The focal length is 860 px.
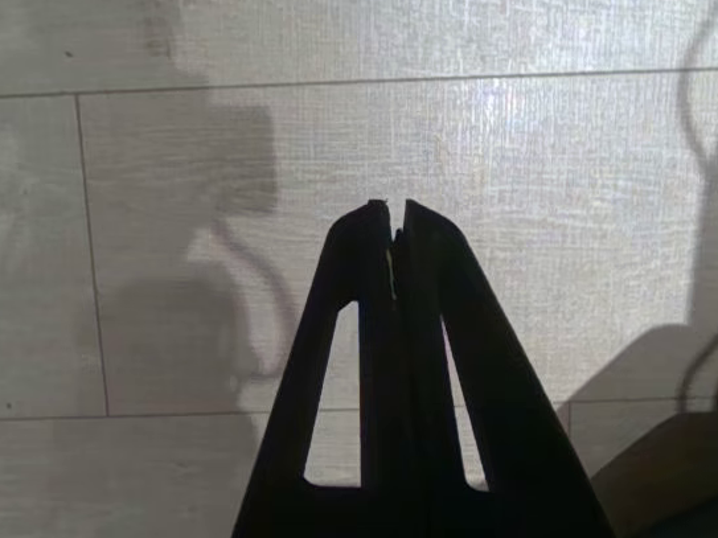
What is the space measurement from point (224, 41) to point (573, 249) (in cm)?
23.4

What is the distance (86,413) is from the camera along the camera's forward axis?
1.722ft

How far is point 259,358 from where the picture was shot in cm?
51.9

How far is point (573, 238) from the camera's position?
0.509m

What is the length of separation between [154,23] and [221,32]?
0.125 feet

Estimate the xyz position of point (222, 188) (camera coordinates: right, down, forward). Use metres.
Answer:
(-0.078, -0.047, 0.496)

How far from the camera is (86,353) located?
0.516m

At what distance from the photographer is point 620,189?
0.503m

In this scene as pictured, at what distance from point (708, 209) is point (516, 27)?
15.5cm

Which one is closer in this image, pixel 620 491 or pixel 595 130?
pixel 595 130

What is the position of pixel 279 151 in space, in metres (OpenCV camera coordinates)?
(-0.045, -0.068, 0.492)

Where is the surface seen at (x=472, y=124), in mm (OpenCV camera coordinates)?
(65, -83, 492)

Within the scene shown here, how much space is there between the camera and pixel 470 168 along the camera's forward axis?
1.633 feet

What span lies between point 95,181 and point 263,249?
0.105 m

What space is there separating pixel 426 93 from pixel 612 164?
11.5 centimetres

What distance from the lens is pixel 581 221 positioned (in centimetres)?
50.7

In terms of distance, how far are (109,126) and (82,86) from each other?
1.04 inches

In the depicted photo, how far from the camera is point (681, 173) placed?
502mm

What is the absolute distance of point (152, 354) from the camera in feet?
1.697
